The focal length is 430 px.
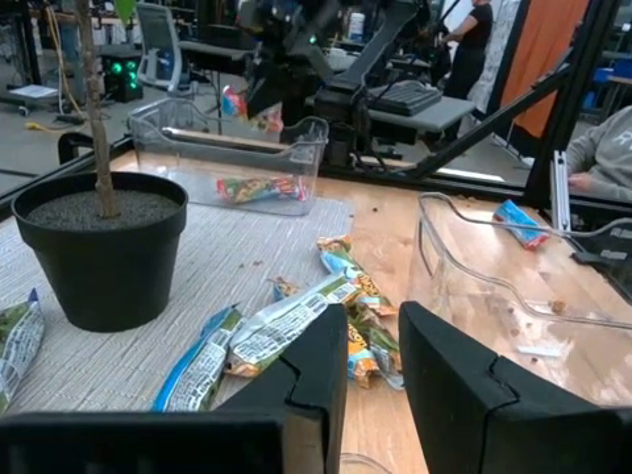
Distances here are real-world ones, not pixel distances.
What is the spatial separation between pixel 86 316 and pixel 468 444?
33.4 centimetres

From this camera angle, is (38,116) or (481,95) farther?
(481,95)

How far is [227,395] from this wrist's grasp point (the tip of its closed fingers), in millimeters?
217

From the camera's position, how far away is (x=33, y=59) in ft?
12.217

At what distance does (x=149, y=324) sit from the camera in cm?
35.6

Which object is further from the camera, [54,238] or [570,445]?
[54,238]

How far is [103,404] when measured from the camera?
0.920 feet

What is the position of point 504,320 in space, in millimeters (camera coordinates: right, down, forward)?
(188, 83, 416)

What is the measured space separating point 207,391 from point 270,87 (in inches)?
16.46

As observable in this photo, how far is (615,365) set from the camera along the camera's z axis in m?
0.374

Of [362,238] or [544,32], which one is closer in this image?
[362,238]

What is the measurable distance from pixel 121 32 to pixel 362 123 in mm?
4922

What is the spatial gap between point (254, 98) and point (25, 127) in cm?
370.9

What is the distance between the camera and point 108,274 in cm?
30.7

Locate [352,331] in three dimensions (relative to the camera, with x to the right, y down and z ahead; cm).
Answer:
(2.9, 7.5, 34.0)

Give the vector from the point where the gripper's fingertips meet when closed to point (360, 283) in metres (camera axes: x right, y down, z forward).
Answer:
(0.025, 0.021, 0.268)

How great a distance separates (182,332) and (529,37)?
4.489m

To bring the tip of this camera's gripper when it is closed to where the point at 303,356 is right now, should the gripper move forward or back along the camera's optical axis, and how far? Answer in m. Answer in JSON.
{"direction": "back", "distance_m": 0.035}

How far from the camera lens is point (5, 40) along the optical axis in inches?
151.72

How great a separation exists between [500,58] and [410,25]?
13.924 ft

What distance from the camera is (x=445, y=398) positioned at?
7.2 centimetres

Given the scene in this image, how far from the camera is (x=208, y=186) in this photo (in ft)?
1.892

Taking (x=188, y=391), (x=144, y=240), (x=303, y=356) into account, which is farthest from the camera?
(x=144, y=240)

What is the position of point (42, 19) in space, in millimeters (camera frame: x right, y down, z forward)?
(-2314, -1848, 3673)

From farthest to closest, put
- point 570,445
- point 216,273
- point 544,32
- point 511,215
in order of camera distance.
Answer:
point 544,32, point 511,215, point 216,273, point 570,445

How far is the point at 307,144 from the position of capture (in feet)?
1.826

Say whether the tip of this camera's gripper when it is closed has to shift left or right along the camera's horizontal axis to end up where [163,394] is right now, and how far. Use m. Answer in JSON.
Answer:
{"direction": "left", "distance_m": 0.108}
